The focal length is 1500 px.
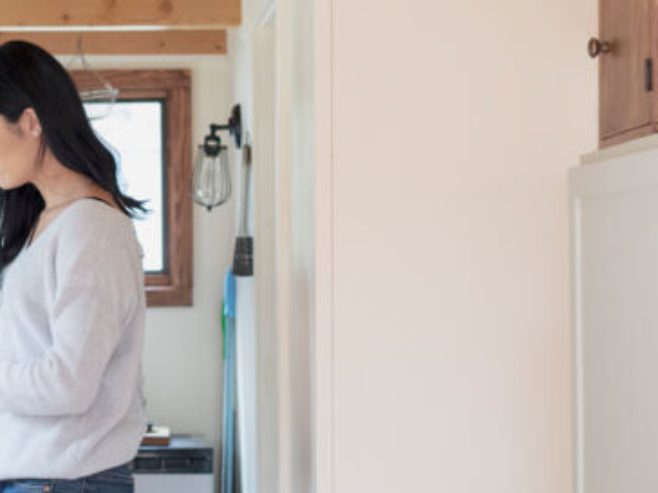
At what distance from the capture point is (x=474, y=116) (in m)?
2.94

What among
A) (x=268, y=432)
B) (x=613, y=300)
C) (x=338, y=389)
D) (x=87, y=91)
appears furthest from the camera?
(x=87, y=91)

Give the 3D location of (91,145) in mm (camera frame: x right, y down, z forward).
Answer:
(-385, -166, 2417)

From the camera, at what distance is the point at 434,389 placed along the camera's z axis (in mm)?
2932

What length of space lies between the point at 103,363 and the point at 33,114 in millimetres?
431

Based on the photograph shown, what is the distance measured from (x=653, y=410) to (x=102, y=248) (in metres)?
0.84

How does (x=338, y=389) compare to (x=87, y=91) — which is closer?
(x=338, y=389)

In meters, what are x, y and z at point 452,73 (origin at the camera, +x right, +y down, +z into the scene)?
(0.23, -0.33, 2.94)

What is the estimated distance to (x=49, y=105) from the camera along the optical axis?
238cm

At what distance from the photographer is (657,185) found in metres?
2.04

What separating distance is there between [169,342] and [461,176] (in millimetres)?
2284

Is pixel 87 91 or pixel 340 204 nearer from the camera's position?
pixel 340 204

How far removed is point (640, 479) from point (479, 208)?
0.95 m

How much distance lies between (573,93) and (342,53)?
1.45 feet

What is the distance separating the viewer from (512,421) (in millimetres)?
2942

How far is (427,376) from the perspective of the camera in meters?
2.93

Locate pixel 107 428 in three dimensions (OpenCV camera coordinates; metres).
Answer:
(-0.35, 0.29, 2.34)

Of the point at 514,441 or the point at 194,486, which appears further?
the point at 194,486

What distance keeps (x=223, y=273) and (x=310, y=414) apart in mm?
2054

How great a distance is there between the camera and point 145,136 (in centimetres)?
511

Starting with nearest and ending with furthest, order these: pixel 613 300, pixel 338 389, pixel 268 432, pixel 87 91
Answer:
1. pixel 613 300
2. pixel 338 389
3. pixel 268 432
4. pixel 87 91

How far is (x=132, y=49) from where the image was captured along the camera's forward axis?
5.04 meters

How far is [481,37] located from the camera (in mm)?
2946
